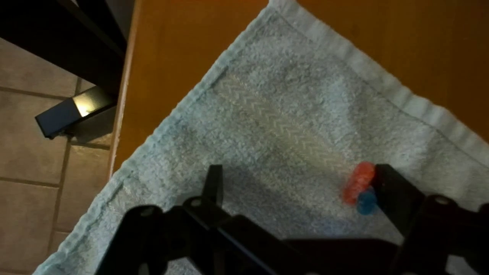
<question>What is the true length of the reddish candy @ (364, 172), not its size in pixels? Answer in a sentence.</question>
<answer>The span of the reddish candy @ (364, 172) along its longest direction is 1.1 inches.</answer>
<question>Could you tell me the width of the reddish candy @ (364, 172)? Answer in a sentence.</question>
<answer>The width of the reddish candy @ (364, 172) is 0.4 inches.</answer>
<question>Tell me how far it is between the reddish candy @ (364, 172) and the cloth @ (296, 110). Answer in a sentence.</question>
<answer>Taking depth into account, the reddish candy @ (364, 172) and the cloth @ (296, 110) are 2.1 inches apart.</answer>
